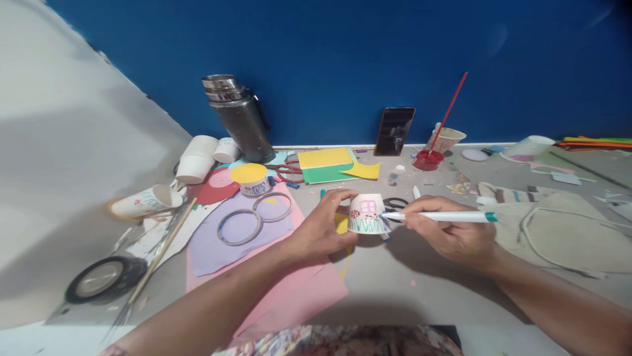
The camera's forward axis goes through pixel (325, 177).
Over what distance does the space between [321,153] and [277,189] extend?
18.3cm

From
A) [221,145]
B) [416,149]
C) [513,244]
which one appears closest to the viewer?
[513,244]

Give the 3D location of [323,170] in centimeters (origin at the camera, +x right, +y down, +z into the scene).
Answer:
(-0.5, -2.3, 40.7)

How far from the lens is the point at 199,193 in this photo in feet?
1.203

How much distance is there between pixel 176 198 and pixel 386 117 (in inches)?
21.97

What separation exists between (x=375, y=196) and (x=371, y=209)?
1.25 inches

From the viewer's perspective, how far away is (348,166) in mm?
418

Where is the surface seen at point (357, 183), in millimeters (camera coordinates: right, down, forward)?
(81, 21, 390)

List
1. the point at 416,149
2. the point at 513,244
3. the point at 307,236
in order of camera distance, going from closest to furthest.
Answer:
the point at 307,236 < the point at 513,244 < the point at 416,149

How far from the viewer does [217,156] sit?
0.404 m

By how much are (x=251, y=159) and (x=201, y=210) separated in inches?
7.77

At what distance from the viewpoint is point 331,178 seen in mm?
387

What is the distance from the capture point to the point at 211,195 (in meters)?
0.360

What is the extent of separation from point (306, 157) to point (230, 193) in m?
0.224

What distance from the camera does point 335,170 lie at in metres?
0.406

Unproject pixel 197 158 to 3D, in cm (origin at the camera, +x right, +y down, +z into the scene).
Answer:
(-31.1, -6.0, 38.1)

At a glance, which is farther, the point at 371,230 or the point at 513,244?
the point at 513,244

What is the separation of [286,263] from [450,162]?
51.6cm

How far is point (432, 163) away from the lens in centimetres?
41.6

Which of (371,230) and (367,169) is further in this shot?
(367,169)

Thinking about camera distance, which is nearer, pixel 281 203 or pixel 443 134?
pixel 281 203

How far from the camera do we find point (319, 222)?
0.697 feet

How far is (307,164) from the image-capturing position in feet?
1.386
